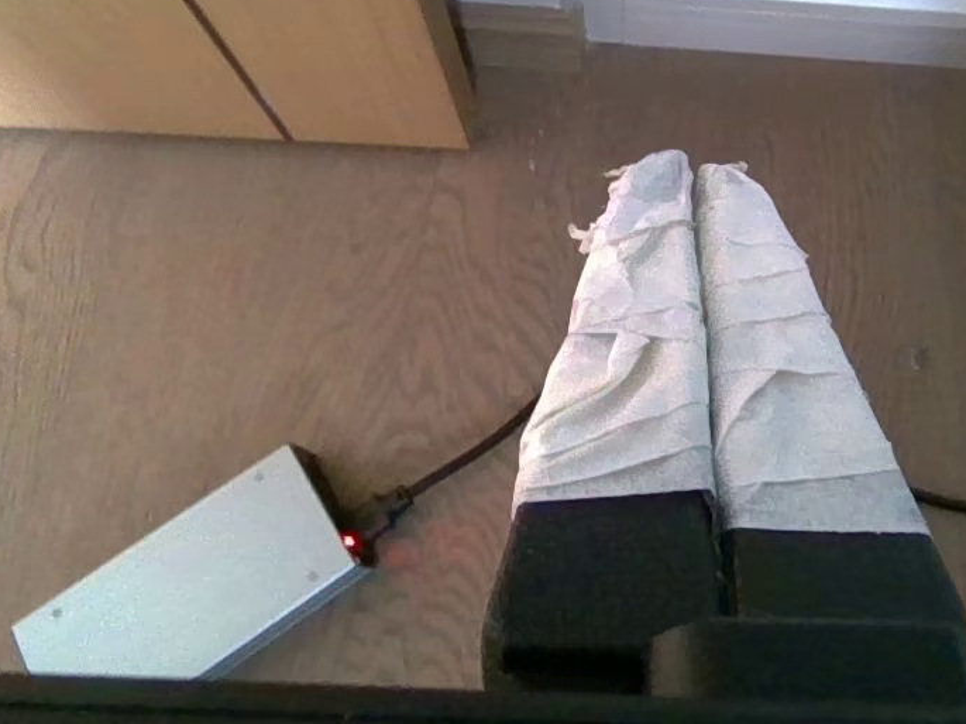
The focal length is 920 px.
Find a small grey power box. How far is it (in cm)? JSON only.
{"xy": [234, 570], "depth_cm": 61.2}
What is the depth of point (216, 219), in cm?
77.2
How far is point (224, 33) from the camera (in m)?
0.627
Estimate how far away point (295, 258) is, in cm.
75.6
